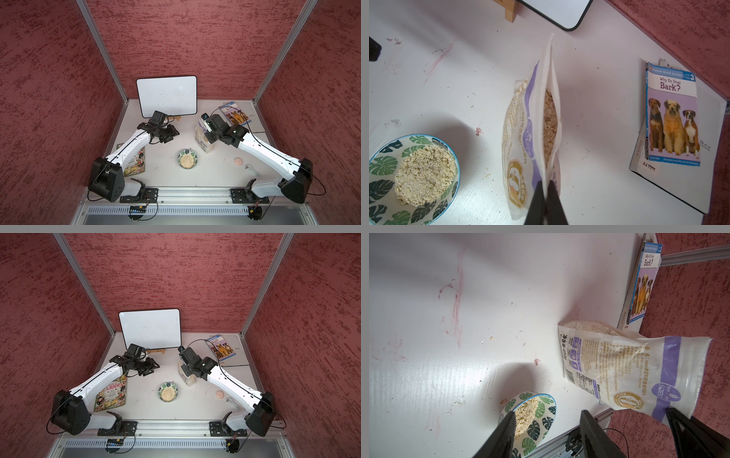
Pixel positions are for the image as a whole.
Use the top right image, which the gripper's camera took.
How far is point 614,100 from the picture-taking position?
1.179 feet

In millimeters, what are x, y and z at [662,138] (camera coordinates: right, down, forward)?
(272, 58, 346)

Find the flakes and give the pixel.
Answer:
(424, 175)

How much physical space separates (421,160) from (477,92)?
141 millimetres

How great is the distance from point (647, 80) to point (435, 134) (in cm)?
48.0

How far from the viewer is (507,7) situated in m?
0.273

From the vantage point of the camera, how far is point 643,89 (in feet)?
1.269

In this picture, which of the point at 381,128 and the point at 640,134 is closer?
the point at 381,128

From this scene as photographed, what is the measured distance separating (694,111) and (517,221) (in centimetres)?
48.8

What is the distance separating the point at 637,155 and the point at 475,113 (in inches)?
14.69

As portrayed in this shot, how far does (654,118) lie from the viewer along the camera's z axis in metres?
0.348

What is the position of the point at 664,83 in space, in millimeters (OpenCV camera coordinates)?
(298, -71, 370)

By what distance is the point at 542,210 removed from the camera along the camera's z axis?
0.226 feet

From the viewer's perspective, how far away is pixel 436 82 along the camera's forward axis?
0.264 metres

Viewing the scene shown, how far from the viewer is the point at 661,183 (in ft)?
1.111

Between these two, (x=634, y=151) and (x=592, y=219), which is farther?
(x=634, y=151)

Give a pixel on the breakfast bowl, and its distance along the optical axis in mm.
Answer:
(381, 166), 192 mm

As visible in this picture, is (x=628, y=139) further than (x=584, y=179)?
Yes

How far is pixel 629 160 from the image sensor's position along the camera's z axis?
34.4 centimetres
